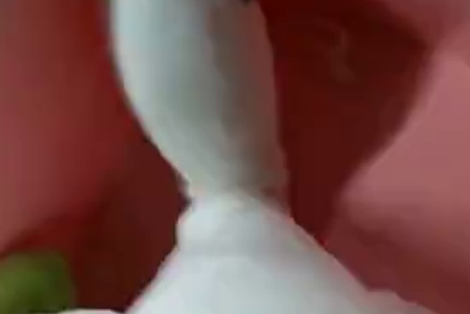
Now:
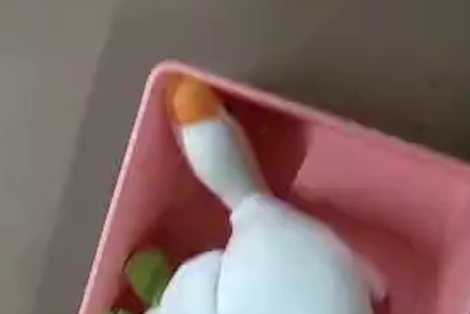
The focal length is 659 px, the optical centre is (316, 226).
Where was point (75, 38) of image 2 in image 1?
out of view
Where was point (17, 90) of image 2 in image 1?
out of view
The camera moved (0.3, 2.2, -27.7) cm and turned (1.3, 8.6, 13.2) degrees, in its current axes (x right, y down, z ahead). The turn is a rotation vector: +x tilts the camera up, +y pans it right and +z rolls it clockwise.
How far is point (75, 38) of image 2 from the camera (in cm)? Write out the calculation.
Match in image 1: out of view, so can't triangulate
Depth: about 50.6 cm
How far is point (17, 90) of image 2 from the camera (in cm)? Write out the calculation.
Match in image 1: out of view, so can't triangulate
Depth: about 51.4 cm
